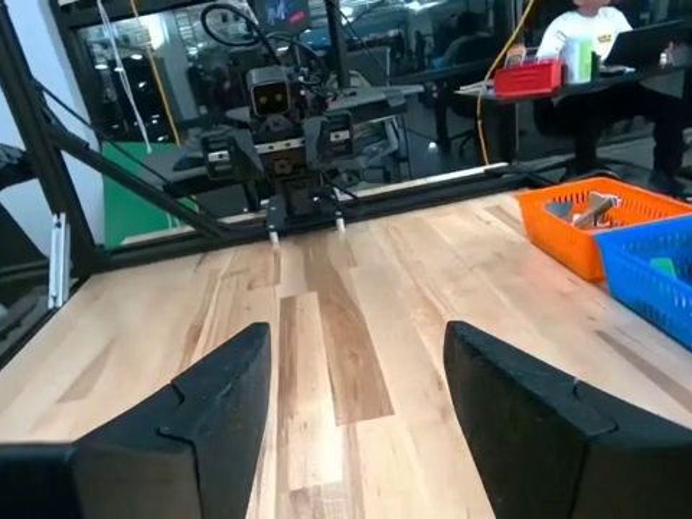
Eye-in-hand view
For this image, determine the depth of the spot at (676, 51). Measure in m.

2.518 m

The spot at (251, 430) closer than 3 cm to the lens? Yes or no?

no

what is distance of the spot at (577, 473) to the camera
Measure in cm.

6.2 cm

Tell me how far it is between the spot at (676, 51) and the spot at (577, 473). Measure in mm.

3191 mm

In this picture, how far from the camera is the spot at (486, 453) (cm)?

8.7 cm

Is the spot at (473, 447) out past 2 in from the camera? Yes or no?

yes

